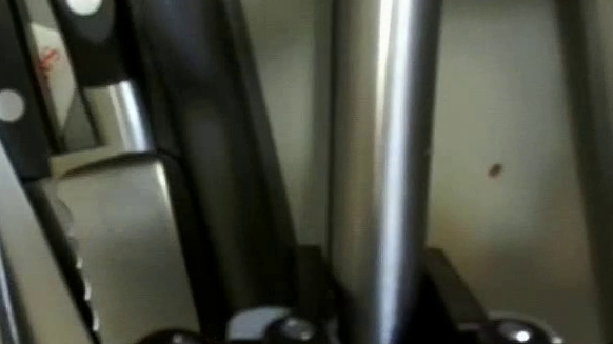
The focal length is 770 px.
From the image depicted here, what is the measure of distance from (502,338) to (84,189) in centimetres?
9.7

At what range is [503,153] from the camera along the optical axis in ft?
0.645

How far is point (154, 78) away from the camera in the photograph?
17.4 centimetres

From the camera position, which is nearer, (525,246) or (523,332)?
(523,332)

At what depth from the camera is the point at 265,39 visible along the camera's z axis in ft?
0.612

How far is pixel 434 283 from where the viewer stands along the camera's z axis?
152 mm

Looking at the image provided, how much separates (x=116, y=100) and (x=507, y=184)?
9.7 centimetres

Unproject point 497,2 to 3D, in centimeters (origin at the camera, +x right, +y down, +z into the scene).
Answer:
(4.4, -4.0, 19.1)

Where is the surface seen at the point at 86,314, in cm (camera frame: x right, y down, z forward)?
(-5.2, 3.4, 17.8)

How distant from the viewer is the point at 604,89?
7.35 inches

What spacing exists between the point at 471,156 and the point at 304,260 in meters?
0.060

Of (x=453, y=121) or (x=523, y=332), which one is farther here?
(x=453, y=121)

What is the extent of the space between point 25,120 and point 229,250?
0.184ft

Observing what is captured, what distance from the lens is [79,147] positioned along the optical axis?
175 millimetres

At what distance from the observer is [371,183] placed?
0.491 ft

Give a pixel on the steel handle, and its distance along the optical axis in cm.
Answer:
(391, 46), 14.6 cm

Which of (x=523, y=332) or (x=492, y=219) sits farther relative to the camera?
(x=492, y=219)

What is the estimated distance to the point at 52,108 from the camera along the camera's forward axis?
0.175 metres
